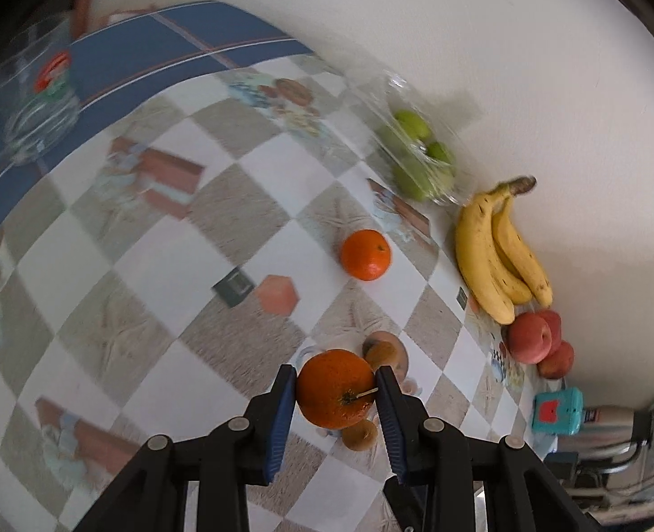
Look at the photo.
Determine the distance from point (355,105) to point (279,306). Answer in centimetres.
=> 22.1 centimetres
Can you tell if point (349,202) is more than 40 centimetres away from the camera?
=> no
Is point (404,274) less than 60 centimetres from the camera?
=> yes
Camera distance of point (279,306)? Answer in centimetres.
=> 18.8 centimetres
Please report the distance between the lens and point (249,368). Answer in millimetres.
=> 164 millimetres
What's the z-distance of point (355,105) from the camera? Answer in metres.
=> 0.258 metres
